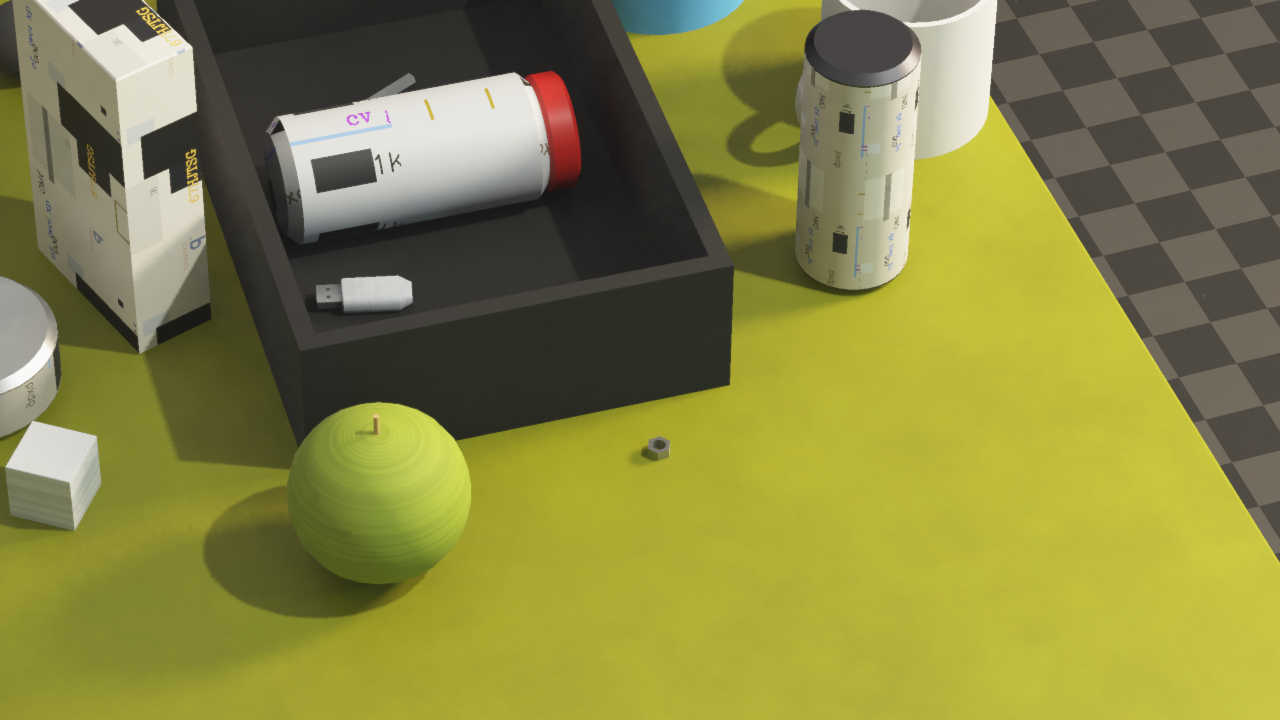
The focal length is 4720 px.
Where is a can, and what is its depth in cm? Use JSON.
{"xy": [857, 149], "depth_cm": 214.6}
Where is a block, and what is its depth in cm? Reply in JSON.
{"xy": [53, 475], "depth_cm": 207.7}
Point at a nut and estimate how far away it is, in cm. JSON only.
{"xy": [658, 444], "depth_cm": 213.6}
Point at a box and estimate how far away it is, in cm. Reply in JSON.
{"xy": [116, 161], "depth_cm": 210.0}
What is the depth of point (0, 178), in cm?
226.4
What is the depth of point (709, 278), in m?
2.116
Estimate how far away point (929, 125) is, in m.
2.267
